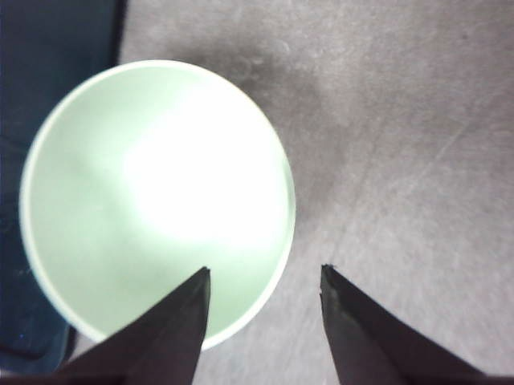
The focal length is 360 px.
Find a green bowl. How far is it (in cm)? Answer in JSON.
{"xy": [157, 178], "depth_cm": 22.9}
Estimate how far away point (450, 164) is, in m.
0.197
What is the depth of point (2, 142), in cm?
24.3
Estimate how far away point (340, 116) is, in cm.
20.7
